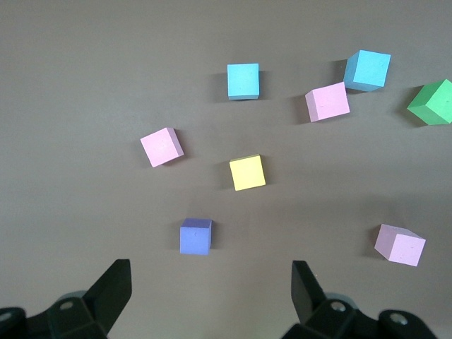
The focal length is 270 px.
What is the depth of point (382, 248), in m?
0.589
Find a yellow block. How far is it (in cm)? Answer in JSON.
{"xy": [247, 169], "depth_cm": 54.9}
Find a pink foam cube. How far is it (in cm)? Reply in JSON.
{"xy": [397, 244], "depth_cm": 55.3}
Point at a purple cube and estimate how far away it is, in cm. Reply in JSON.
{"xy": [195, 229], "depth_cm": 57.1}
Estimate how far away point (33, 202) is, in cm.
63.9
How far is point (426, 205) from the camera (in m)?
0.605
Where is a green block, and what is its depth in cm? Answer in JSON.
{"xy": [432, 104], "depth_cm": 52.0}
